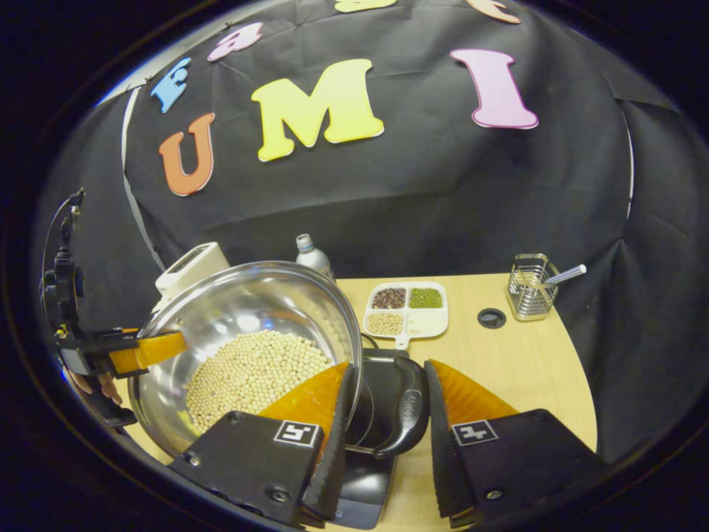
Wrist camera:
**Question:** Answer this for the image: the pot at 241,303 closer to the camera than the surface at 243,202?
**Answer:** Yes

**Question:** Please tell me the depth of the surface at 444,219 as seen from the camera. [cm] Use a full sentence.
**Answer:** The camera is separated from the surface at 444,219 by 55.4 cm.

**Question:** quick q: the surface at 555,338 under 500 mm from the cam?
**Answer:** Yes

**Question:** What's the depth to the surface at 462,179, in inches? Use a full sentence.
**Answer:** The estimated depth of the surface at 462,179 from the camera is 19.1 in.

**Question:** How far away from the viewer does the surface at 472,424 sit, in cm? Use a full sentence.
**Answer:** In camera coordinates, the surface at 472,424 has a depth of 5.9 cm.

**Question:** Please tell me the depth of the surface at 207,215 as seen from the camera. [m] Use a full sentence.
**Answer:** Measured from the camera, the surface at 207,215 is 0.709 m away.

